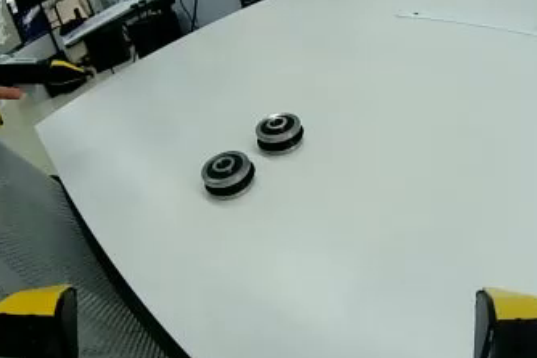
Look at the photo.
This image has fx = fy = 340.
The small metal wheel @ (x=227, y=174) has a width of 0.042 m.
